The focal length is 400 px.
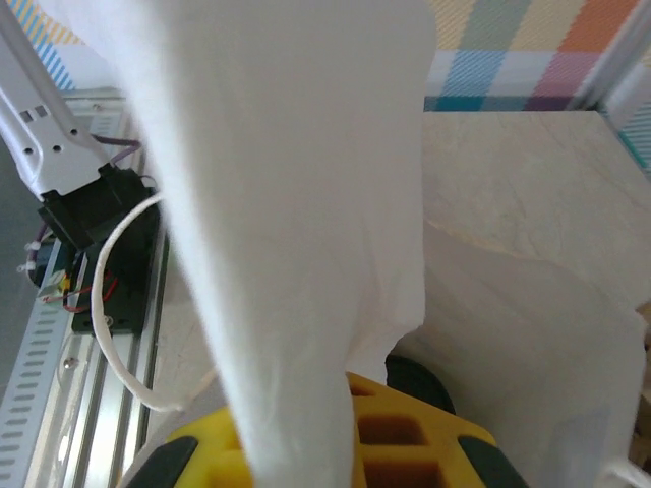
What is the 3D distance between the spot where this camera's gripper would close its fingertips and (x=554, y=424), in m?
0.16

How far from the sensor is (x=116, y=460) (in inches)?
14.07

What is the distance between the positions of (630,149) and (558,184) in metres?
0.20

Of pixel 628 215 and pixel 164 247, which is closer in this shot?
pixel 164 247

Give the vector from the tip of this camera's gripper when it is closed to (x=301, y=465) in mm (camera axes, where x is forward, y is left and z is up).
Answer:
(-38, 4, 5)

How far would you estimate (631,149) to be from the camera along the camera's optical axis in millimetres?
672

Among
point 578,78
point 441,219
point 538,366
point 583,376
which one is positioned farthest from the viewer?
point 578,78

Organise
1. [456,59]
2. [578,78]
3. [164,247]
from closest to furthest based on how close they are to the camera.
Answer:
[164,247], [456,59], [578,78]

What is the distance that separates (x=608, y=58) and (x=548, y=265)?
70.6cm

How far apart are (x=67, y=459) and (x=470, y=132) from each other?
0.67m

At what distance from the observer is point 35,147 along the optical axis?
301 mm

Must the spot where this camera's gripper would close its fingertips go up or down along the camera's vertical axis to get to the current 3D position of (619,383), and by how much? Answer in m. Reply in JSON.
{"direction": "down", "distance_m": 0.022}

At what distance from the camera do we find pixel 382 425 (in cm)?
7.1

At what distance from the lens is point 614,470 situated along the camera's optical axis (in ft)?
0.45

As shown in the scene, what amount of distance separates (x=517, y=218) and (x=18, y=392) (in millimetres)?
614

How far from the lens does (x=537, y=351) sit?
0.22m

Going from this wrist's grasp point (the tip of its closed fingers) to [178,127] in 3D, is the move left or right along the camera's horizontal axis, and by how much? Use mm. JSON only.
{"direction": "left", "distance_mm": 20}

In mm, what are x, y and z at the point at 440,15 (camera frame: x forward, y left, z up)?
(591, -179, 343)

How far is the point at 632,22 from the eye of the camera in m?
0.63

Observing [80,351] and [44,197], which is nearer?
[44,197]

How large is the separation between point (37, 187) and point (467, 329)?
13.33 inches

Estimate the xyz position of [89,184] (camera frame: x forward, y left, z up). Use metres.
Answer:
(0.340, 0.199, 0.052)

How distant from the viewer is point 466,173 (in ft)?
1.94

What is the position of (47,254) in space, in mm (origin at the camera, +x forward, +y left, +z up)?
(468, 323, -11)

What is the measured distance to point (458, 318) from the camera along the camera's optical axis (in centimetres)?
24.5

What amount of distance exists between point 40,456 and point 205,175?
16.96 inches

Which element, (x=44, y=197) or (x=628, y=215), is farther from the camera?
(x=628, y=215)
